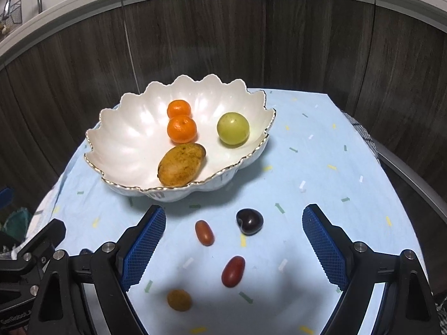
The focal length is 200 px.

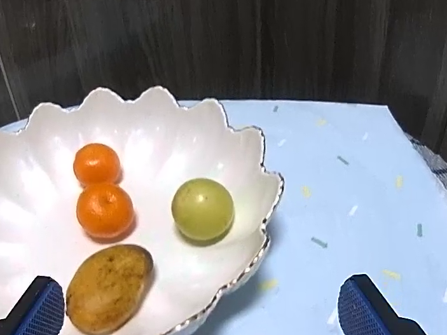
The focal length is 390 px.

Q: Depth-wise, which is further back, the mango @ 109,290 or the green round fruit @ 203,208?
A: the green round fruit
